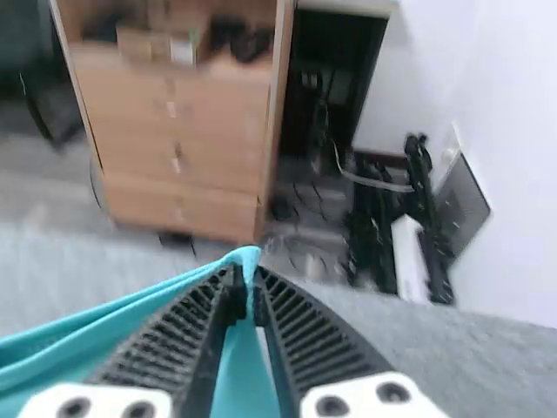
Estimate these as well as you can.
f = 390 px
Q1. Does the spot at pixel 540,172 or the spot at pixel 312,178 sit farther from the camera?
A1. spot at pixel 312,178

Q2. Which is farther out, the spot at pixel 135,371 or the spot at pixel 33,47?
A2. spot at pixel 33,47

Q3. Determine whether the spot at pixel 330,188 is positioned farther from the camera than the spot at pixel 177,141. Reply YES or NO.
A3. YES

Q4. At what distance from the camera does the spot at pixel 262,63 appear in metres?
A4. 0.876

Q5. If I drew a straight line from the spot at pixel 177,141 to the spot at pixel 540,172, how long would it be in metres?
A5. 0.803

